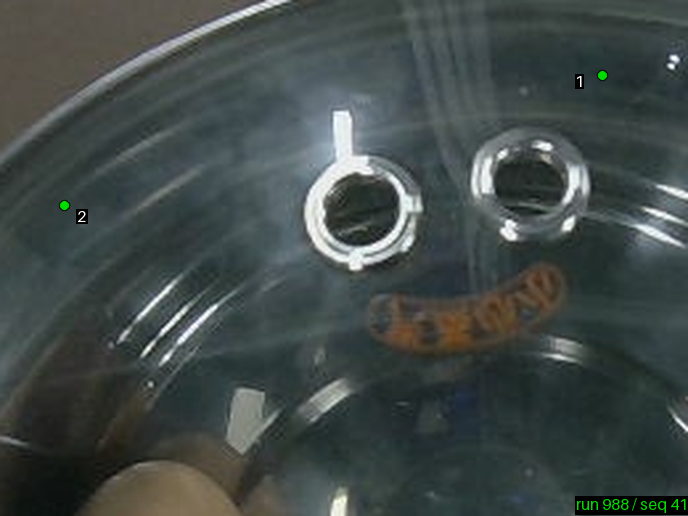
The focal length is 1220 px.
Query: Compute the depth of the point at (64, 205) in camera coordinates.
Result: The depth is 19.6cm.
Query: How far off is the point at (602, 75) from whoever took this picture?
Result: It's about 19.7cm away.
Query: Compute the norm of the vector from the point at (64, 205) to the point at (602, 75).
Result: approx 8.7cm
